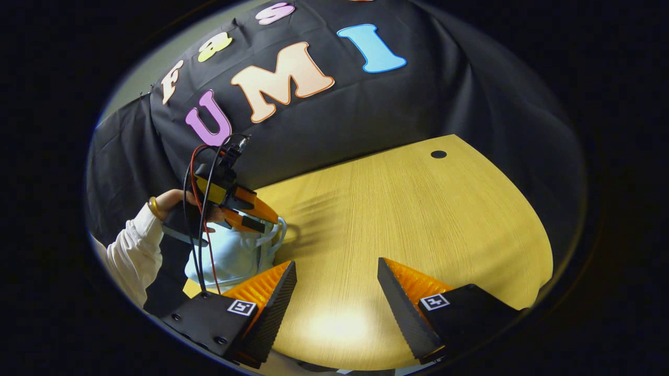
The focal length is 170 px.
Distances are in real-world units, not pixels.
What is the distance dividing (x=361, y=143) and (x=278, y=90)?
425 millimetres

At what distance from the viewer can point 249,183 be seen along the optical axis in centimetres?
86.9

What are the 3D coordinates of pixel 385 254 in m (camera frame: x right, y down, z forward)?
(0.104, 0.141, 0.316)

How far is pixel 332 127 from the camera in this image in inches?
24.57

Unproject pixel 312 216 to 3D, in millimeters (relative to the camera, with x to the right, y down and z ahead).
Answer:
(-67, 81, 511)

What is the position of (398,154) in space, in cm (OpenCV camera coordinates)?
(24.3, -16.9, 60.8)

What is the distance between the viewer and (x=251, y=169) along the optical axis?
0.799m

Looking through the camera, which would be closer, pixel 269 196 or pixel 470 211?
pixel 470 211

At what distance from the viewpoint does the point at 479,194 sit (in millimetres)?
312

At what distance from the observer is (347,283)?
29.0cm

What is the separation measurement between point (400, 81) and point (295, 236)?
0.719 metres

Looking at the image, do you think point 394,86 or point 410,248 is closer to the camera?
point 410,248

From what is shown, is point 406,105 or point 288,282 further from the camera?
point 406,105

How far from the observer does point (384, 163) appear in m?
0.594

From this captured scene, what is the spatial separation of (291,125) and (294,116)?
45mm

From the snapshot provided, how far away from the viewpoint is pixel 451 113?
0.524 m

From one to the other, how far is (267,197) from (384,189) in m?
0.545

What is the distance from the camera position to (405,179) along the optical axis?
480mm

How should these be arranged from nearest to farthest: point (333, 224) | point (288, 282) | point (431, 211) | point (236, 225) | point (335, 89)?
point (288, 282) → point (236, 225) → point (431, 211) → point (333, 224) → point (335, 89)

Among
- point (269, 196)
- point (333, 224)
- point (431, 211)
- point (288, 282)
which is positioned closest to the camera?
point (288, 282)

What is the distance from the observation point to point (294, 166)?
76.9cm

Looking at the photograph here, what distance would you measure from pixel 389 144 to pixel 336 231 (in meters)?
0.464

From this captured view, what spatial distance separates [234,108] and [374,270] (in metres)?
0.843
